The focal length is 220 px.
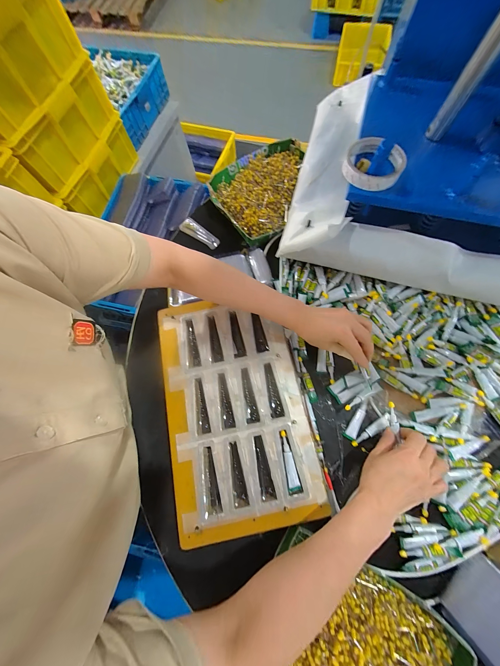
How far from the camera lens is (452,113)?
357mm

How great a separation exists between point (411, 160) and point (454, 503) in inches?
23.23

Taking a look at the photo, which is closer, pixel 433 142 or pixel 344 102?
pixel 433 142

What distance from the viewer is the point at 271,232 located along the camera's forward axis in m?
0.49

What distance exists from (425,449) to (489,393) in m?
0.21

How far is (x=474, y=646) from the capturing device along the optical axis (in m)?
0.29

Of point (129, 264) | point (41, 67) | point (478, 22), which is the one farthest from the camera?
point (478, 22)

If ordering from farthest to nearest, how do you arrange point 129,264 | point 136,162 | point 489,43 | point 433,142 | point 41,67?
point 136,162 → point 41,67 → point 433,142 → point 489,43 → point 129,264

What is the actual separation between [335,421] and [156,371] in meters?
0.34

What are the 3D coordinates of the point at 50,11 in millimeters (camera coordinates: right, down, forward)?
(-478, -771, 532)

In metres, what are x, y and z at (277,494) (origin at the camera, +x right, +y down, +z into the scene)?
(0.042, 0.245, 0.337)

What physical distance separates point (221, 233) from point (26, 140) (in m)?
0.55

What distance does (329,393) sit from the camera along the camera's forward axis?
41.0cm

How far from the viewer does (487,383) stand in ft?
1.30

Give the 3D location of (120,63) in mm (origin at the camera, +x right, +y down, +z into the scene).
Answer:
(-528, -1098, 907)

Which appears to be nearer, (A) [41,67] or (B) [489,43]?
(B) [489,43]

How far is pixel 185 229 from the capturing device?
533 mm

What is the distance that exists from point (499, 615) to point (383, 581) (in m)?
0.15

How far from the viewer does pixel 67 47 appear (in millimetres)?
586

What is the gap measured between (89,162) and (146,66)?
57.4cm

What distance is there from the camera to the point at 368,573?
0.33m

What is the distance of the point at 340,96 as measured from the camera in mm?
512

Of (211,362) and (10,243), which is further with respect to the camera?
(211,362)
